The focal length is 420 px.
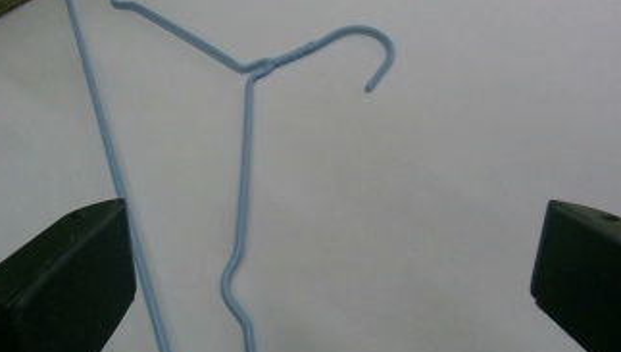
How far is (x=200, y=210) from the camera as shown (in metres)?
0.233

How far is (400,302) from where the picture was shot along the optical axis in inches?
7.84

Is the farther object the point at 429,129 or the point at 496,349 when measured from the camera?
the point at 429,129

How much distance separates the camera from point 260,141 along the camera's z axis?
0.846ft

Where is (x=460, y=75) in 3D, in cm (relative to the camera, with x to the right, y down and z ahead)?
(9.7, -6.4, 27.8)

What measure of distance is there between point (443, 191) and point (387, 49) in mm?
117

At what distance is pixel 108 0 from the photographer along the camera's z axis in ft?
1.135

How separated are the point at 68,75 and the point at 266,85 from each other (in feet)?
0.486

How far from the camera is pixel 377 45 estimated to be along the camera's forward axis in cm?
29.8

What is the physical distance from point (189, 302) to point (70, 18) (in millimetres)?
270

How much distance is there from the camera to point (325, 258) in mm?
214

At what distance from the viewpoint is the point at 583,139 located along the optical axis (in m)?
0.244

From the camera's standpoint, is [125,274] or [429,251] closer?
[125,274]

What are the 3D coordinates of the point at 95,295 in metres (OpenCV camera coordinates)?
(-0.039, 0.022, 0.073)

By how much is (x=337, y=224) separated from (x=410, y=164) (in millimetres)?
57

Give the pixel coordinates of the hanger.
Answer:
(247, 158)

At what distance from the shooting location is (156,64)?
0.300m

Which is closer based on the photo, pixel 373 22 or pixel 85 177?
pixel 85 177
